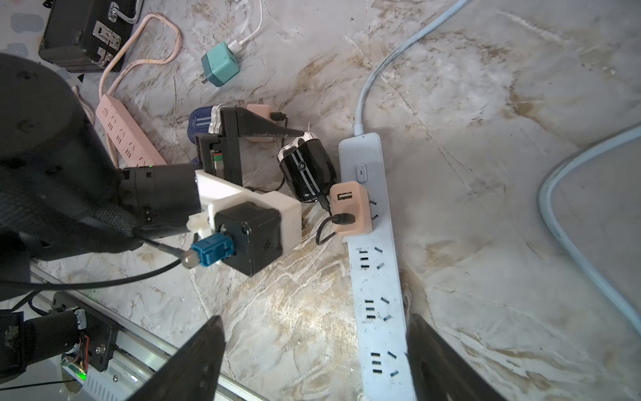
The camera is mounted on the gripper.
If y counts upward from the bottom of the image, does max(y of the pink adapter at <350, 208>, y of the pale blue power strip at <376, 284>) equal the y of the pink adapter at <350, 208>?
yes

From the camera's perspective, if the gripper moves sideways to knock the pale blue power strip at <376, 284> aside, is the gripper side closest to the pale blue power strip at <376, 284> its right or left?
right

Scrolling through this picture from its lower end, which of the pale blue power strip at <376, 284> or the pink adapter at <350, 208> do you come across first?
the pale blue power strip

